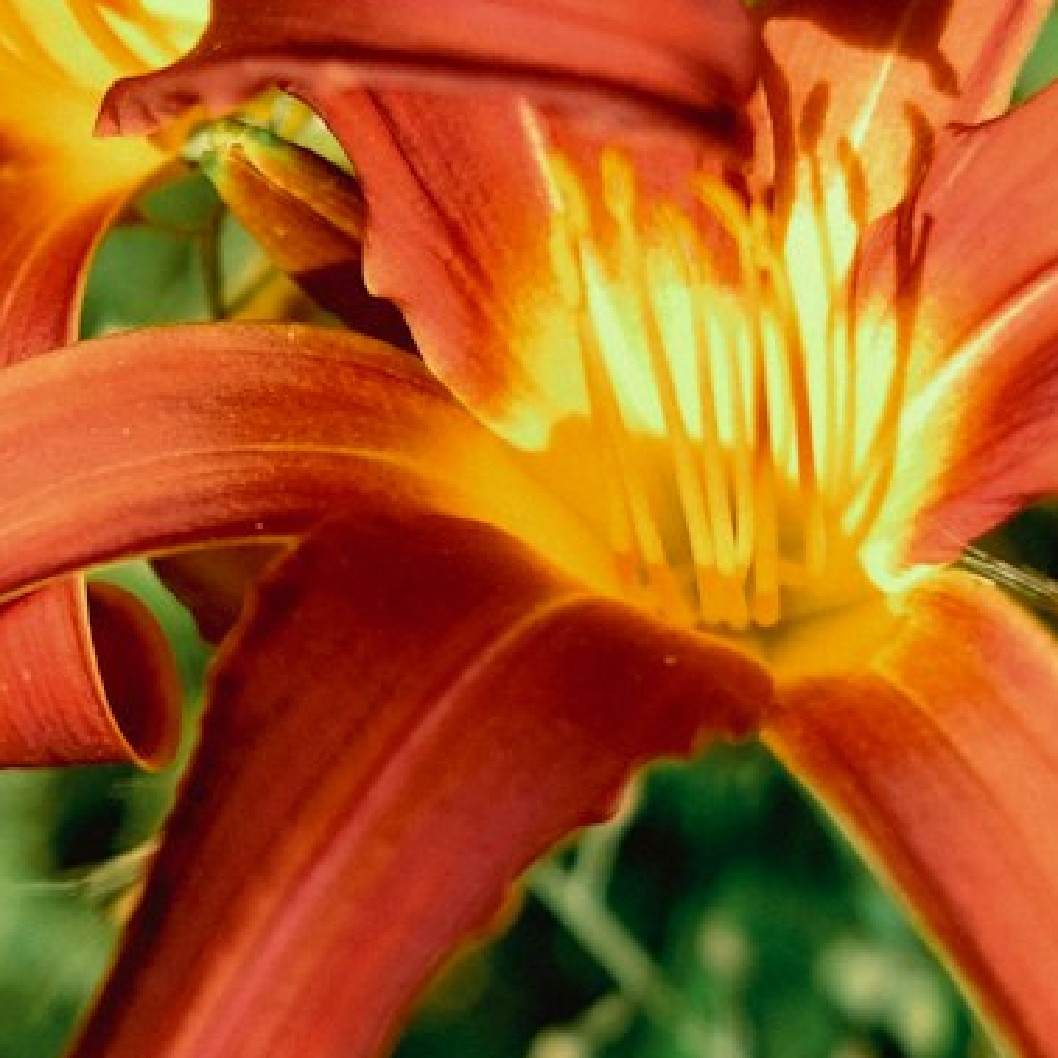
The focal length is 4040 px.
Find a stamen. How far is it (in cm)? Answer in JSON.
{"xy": [740, 373], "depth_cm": 27.7}
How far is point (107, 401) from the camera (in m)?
0.24
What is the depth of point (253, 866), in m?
0.22
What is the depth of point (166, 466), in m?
0.24
